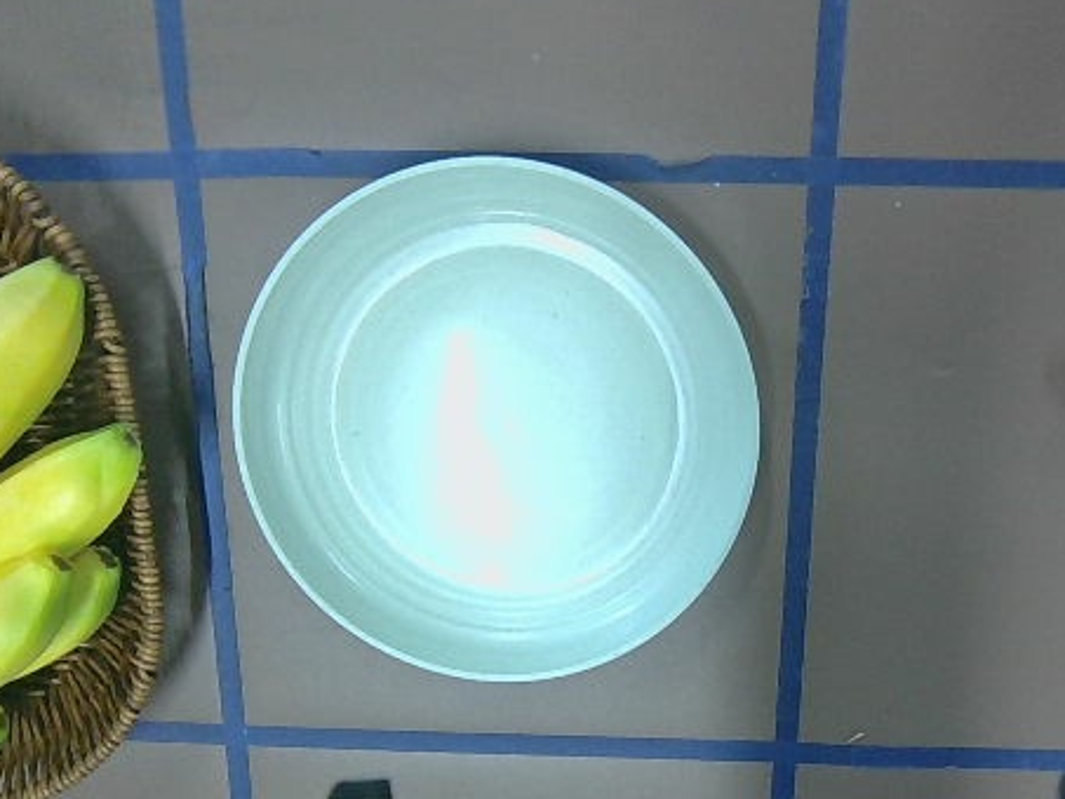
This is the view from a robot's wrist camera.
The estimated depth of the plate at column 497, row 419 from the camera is 42.8 centimetres.
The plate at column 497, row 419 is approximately 19.7 centimetres in width.
